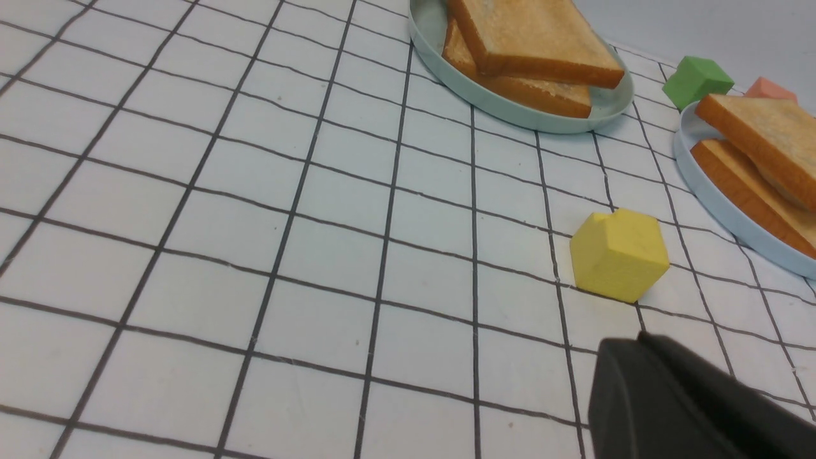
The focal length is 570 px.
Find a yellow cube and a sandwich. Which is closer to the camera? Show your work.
Yellow cube: pixel (618, 254), depth ≈ 28.7 cm
Sandwich: pixel (759, 146), depth ≈ 40.6 cm
Comparison: 28.7 < 40.6
Closer: yellow cube
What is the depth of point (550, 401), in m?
0.254
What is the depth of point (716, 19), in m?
0.538
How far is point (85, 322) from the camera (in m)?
0.212
